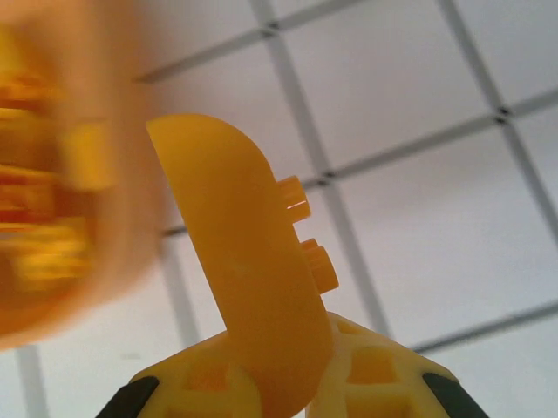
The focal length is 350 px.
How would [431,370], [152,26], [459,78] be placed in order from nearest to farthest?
[431,370] → [459,78] → [152,26]

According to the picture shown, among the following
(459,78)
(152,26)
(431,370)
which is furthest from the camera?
(152,26)

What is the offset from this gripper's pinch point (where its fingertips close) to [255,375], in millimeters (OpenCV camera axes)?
(-6, -4, -30)

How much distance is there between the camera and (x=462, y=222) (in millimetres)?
179

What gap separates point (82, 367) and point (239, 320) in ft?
0.604

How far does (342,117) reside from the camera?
0.196 metres

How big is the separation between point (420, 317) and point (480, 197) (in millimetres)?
70

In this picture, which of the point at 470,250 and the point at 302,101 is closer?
the point at 470,250

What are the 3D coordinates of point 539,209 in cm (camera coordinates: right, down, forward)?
(13.3, -0.2, 17.5)

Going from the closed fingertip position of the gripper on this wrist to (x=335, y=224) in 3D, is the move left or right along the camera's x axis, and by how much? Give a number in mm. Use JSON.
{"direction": "right", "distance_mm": 29}

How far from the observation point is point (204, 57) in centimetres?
21.3

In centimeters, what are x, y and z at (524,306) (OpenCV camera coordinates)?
(12.2, 4.7, 16.9)

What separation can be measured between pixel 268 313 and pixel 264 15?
204 millimetres

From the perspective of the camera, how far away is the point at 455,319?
0.173 m

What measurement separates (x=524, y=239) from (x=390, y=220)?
0.220 feet

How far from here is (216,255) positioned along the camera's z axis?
0.062 meters

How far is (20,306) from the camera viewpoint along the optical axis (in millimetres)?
152

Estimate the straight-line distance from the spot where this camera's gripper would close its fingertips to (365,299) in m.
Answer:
0.098

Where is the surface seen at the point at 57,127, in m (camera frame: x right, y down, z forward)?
(-0.136, -0.053, 0.210)

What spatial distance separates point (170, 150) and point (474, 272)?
0.555ft

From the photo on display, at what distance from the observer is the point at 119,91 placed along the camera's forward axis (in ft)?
0.698

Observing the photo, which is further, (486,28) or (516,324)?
(486,28)

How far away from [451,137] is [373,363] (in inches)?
6.14

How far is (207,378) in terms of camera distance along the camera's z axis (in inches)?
2.68

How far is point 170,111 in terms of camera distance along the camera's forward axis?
0.688 ft

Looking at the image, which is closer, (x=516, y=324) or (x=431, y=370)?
(x=431, y=370)

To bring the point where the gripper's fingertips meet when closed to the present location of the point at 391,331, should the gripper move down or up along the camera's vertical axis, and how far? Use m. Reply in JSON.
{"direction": "down", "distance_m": 0.027}
